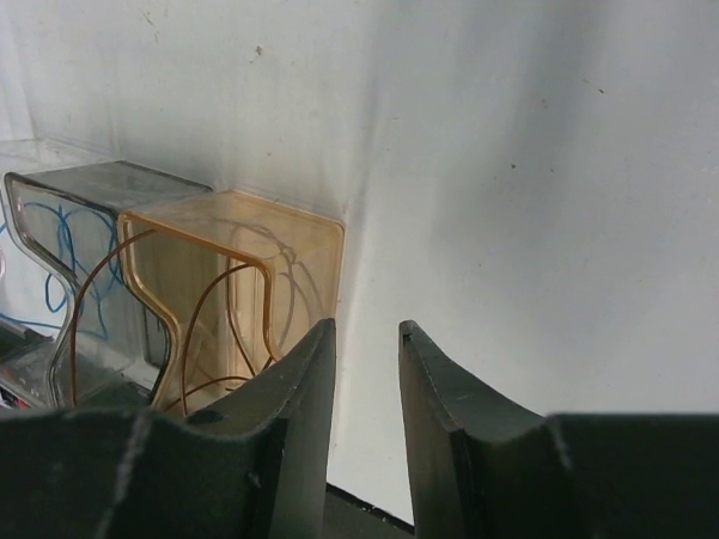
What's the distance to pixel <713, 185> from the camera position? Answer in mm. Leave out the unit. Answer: 154
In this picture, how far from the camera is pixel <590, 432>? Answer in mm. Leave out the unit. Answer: 32
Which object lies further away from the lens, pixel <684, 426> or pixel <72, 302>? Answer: pixel <72, 302>
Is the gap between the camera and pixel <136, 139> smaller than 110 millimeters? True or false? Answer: false
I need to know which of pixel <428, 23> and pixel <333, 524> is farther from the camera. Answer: pixel <333, 524>
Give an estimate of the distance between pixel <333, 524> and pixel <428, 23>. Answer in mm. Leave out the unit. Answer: 299
